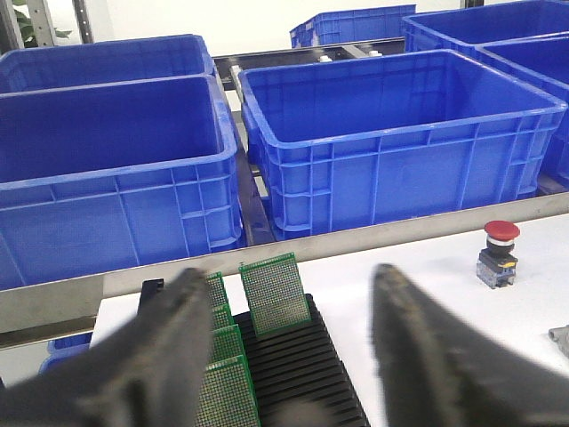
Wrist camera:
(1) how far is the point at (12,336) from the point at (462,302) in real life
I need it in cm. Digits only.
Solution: 58.0
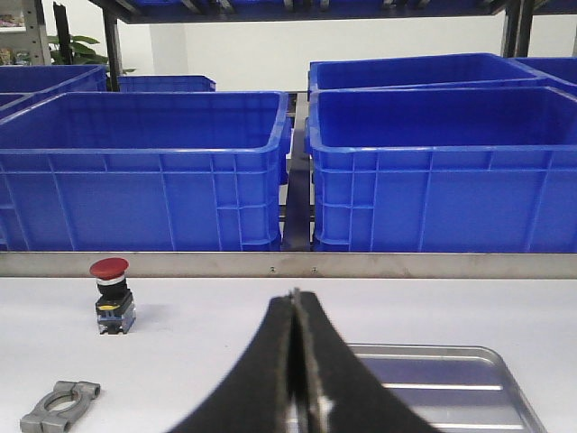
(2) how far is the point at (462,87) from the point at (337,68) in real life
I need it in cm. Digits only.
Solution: 36.0
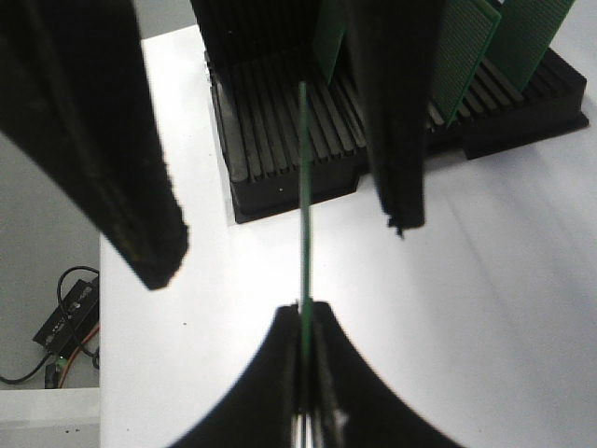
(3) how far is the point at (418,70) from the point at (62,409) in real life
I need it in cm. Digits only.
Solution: 82.0
